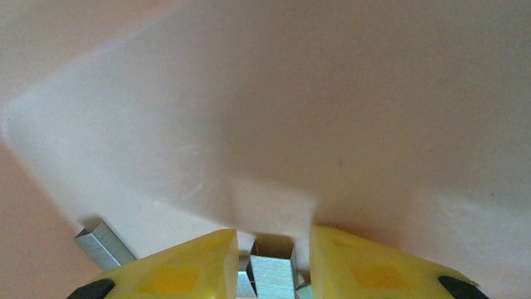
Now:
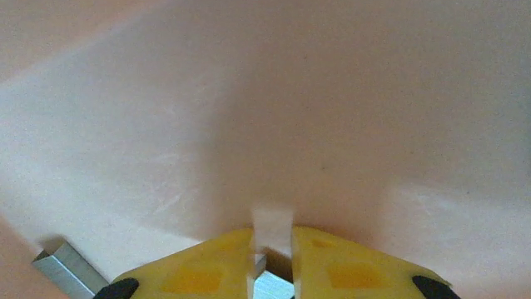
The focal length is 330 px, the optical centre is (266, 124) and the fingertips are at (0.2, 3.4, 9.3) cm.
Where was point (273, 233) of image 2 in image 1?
[292, 225]
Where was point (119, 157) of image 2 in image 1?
[148, 146]
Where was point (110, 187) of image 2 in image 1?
[140, 174]
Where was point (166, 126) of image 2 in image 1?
[190, 117]
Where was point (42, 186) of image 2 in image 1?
[82, 171]
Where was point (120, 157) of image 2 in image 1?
[149, 146]
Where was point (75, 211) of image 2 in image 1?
[110, 195]
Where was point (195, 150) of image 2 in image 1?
[214, 142]
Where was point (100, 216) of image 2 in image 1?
[132, 200]
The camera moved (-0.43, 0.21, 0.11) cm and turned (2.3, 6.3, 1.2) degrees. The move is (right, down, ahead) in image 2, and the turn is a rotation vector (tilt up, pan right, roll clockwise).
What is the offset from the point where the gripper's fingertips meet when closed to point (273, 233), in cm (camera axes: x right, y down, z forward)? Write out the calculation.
Same point in image 1: (292, 225)
Lens distortion: small
With the camera's turn undone = (292, 225) rotated by (-2.3, -6.3, -1.2) degrees = (258, 239)
Shift in x = 258 - 273 = -15 px
Pixels from centre = 258 - 266 = -8 px
Depth = (focal length * move right - pixels from centre * move ahead) / shift = (330 * (-0.43) - (-8) * 0.11) / (-15) = (-141.9 - (-0.88)) / (-15) = -141.02 / (-15) = 9.4 cm
Right of the camera = (x - centre x) * depth / focal length = (273 - 266) * 9.4 / 330 = 0.2 cm
Down from the camera = (y - centre y) * depth / focal length = (233 - 124) * 9.4 / 330 = 3.1 cm
From the fingertips = (right, down, depth) - fingertips = (0.2, 3.1, 9.4) - (0.2, 3.4, 9.3) = (0.0, -0.3, 0.1) cm
Would closing now pinch that exact spot? yes
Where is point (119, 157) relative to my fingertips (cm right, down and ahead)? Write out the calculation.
Same point in image 1: (148, 146)
Lens distortion: small
With the camera's turn undone = (148, 146) rotated by (-2.3, -6.3, -1.2) degrees = (105, 164)
Shift in x = 105 - 119 = -14 px
Pixels from centre = 105 - 266 = -161 px
Depth = (focal length * move right - pixels from centre * move ahead) / shift = (330 * (-0.43) - (-161) * 0.11) / (-14) = (-141.9 - (-17.71)) / (-14) = -124.19 / (-14) = 8.9 cm
Right of the camera = (x - centre x) * depth / focal length = (119 - 266) * 8.9 / 330 = -4.0 cm
Down from the camera = (y - centre y) * depth / focal length = (157 - 124) * 8.9 / 330 = 0.9 cm
From the fingertips = (right, down, depth) - fingertips = (-4.0, 0.9, 8.9) - (0.2, 3.4, 9.3) = (-4.2, -2.5, -0.4) cm
Would closing now pinch that exact spot? no
